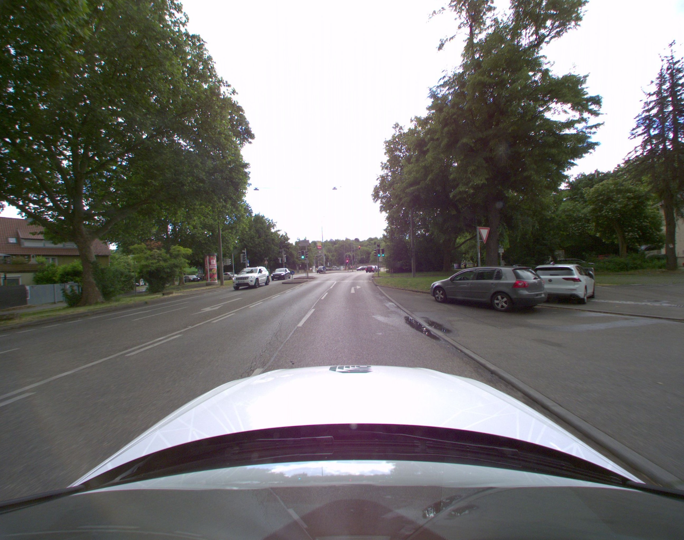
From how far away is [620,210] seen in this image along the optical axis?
22325 millimetres

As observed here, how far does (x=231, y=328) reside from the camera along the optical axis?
22.5 ft

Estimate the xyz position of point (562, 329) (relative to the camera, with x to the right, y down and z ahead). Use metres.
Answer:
(4.89, 1.37, 5.80)

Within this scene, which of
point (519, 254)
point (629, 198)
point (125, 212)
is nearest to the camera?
point (125, 212)

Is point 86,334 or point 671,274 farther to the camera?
point 671,274

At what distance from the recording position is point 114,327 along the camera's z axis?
7.62 metres

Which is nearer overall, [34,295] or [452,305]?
[452,305]

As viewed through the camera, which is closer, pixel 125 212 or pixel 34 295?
pixel 125 212

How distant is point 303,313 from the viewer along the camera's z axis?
8813 millimetres

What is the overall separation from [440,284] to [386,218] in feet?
65.0

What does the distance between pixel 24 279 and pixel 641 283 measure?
5979cm

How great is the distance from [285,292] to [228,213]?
36.9ft

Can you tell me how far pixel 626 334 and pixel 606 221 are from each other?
2805 centimetres

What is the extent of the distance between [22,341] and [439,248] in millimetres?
42133

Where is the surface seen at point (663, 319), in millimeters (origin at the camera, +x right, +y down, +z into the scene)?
(8077, 1275, 6535)

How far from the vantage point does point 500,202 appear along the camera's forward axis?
653 inches

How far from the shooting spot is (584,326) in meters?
6.07

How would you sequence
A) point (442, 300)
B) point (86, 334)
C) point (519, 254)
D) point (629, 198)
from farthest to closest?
point (519, 254) → point (629, 198) → point (442, 300) → point (86, 334)

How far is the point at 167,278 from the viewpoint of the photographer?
2677 cm

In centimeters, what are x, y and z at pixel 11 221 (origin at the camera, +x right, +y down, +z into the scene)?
(-5159, -719, 3939)

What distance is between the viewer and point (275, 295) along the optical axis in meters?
15.1

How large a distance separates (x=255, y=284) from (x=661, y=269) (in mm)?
30707

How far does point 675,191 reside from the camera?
18.5 m
